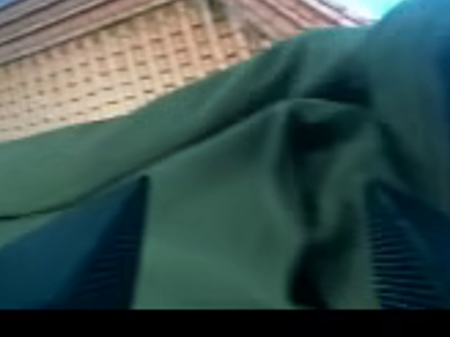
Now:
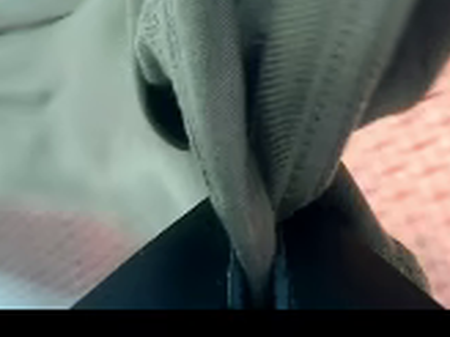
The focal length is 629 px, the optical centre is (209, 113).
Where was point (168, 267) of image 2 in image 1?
on the gripper
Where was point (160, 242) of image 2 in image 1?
on the gripper
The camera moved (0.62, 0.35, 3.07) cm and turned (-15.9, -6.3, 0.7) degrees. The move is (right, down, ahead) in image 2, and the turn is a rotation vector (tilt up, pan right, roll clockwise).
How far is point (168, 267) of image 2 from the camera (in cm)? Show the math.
In image 1: it moves with the camera, so can't triangulate
Estimated depth ≈ 11.2 cm
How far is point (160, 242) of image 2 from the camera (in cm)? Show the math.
In image 1: it moves with the camera, so can't triangulate
Estimated depth ≈ 11.8 cm
